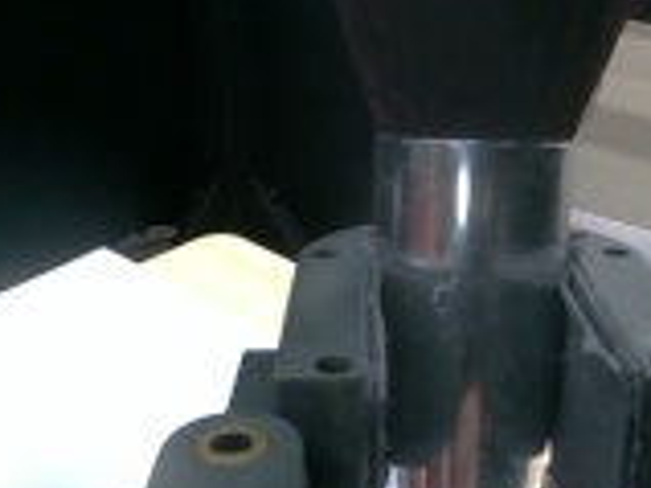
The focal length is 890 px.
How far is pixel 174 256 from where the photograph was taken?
26.71 inches

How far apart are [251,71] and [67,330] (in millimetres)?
1008

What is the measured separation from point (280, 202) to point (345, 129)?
248mm

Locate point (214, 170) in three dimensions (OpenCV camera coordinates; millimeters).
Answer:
(-190, -129, 1584)

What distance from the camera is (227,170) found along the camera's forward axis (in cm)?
157.0

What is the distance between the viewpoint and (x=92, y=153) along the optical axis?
1376mm

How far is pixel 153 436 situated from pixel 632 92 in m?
1.205

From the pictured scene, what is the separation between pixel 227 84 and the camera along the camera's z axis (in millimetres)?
1503

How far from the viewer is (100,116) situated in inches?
54.20

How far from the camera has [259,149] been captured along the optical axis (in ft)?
5.151

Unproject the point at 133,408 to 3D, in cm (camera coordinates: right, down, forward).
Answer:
(-10.2, 8.8, 48.2)

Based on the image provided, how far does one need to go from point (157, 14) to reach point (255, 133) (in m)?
0.260

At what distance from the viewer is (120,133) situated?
55.49 inches

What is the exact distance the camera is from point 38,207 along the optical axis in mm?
1327

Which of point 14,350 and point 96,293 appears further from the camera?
point 96,293

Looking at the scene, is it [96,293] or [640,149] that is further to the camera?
[640,149]

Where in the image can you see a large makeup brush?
(472,108)
